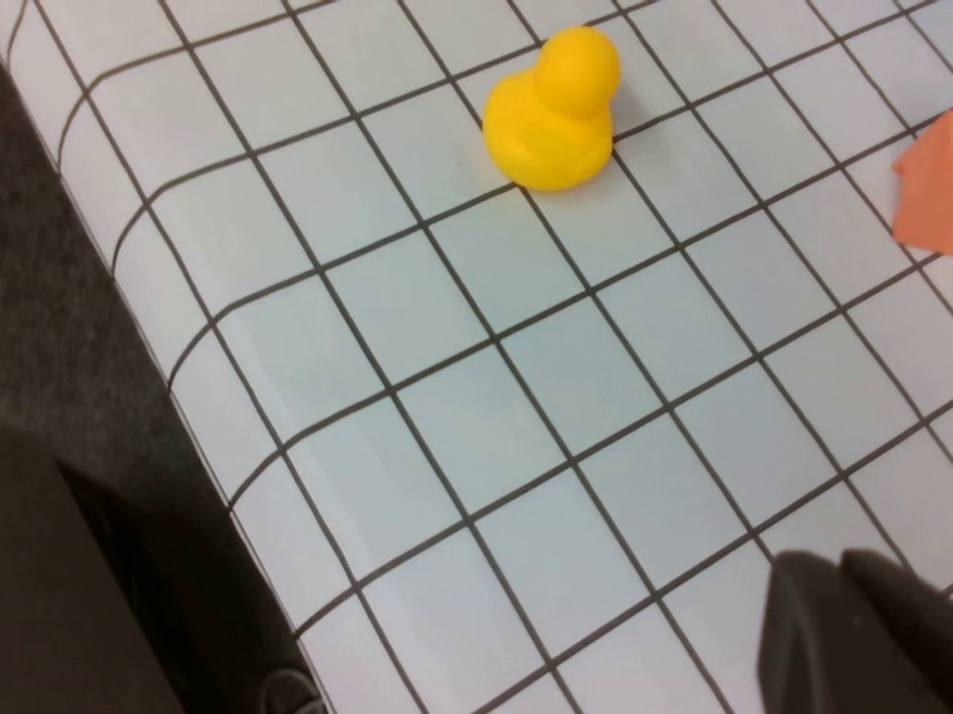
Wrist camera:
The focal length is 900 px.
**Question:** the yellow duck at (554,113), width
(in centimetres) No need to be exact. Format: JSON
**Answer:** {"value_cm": 4}

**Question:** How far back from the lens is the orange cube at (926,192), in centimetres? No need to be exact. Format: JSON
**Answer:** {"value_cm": 31}

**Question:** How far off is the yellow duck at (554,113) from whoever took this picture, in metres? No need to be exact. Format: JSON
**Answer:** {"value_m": 0.31}

